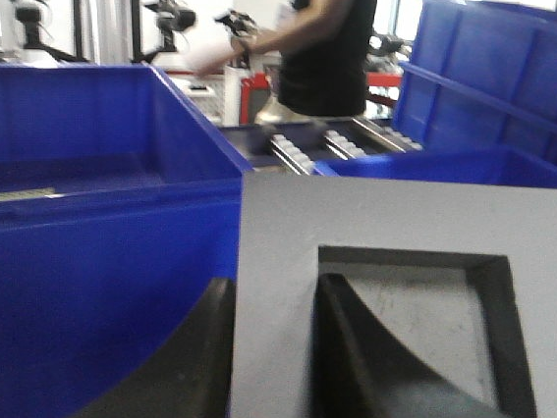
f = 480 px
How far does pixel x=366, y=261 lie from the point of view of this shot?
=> Maybe 13.5 centimetres.
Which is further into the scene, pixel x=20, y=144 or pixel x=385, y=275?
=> It would be pixel x=20, y=144.
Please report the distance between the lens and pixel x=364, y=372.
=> 7.9 centimetres or so.
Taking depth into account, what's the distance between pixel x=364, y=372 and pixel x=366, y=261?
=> Roughly 5.9 centimetres.
